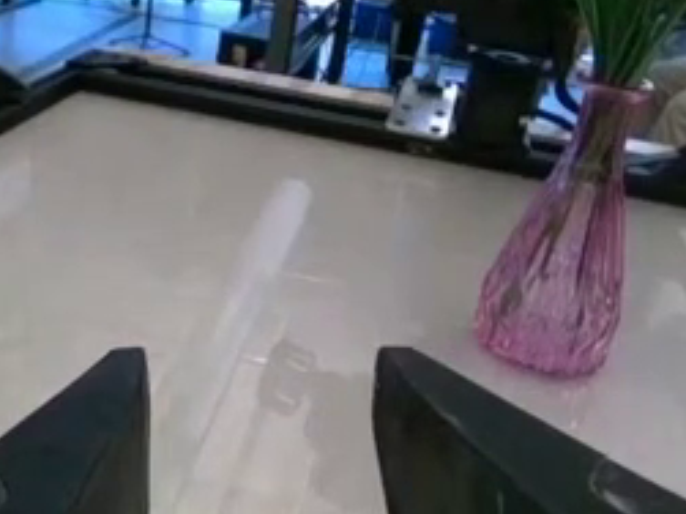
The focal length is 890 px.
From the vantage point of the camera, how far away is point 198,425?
1.217 feet

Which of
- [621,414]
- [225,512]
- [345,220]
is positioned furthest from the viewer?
[345,220]

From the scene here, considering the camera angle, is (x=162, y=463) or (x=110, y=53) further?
(x=110, y=53)

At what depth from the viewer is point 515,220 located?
2.140 feet

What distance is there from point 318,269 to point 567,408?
15.8 centimetres

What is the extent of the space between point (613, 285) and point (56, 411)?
396mm

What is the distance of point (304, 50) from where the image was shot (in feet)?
7.20

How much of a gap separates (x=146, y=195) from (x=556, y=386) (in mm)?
280

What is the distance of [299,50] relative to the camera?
2.09 metres

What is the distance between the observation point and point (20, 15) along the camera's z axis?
406.3cm

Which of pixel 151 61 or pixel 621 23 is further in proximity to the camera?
pixel 151 61

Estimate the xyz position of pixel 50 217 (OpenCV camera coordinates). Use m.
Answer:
(-0.180, -0.024, 0.524)

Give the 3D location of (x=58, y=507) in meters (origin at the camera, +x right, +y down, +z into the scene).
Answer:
(-0.021, 0.019, 0.064)

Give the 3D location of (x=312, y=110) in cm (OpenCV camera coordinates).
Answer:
(-2.9, -12.6, 76.9)

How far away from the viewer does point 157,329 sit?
1.416 feet

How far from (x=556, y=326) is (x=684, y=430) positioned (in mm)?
72

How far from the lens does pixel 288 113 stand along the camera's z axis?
29.55 inches

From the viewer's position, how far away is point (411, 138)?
74.6 cm

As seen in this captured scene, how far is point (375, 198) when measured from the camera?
64.6cm

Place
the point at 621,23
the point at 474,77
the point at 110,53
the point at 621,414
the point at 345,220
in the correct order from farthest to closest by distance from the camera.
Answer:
the point at 110,53
the point at 474,77
the point at 345,220
the point at 621,414
the point at 621,23

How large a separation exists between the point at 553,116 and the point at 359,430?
0.45 m

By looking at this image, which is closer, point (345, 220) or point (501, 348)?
point (501, 348)

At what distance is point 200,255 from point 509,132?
32.4cm
